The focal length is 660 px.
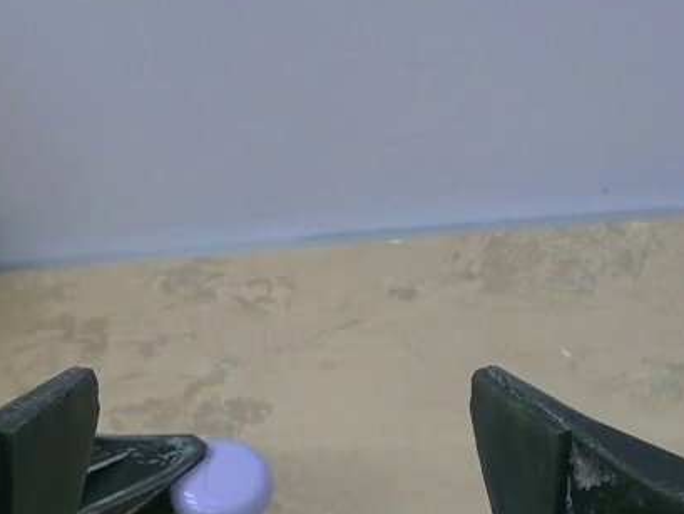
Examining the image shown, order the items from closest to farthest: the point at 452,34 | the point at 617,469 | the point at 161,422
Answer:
the point at 617,469, the point at 161,422, the point at 452,34

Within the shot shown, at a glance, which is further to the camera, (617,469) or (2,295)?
(2,295)

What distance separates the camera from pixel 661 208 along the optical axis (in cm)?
59.0

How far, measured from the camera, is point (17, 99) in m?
0.562

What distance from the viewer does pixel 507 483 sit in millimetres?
125

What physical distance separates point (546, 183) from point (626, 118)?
0.080 m

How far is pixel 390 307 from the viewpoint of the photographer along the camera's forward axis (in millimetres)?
543

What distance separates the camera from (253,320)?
0.552m

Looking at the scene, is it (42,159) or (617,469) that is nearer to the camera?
(617,469)

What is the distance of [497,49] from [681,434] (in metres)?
0.303

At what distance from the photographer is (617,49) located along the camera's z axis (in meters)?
0.518

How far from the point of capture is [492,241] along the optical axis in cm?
58.7

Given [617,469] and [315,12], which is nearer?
[617,469]

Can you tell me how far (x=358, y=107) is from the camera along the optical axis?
1.825 feet

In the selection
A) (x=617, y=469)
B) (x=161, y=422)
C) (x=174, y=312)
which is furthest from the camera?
(x=174, y=312)

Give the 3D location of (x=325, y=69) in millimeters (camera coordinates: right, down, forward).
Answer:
(-14, -148, 536)

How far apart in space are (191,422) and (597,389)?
290 mm

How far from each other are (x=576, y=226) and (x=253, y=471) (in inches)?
15.60

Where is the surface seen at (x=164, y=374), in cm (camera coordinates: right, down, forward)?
(-14.4, 9.5, 51.8)

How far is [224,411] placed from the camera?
0.482 metres

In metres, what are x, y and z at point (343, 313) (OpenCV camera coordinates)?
(0.001, 0.047, 0.543)

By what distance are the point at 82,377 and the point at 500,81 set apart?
47.0 cm

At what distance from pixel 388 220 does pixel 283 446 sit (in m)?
0.252
